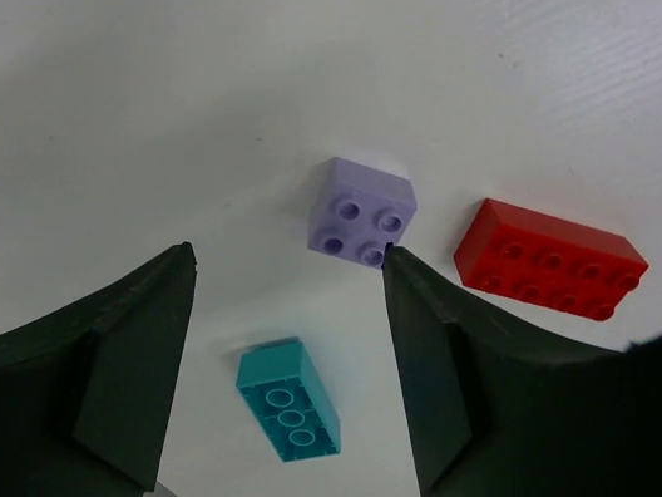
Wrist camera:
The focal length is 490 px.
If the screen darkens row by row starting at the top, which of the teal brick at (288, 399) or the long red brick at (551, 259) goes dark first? the long red brick
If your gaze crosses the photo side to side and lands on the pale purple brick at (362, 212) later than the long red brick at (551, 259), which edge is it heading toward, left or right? left
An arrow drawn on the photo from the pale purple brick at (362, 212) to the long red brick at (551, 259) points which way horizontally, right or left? right
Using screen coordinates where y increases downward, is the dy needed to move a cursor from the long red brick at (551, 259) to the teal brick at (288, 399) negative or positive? positive
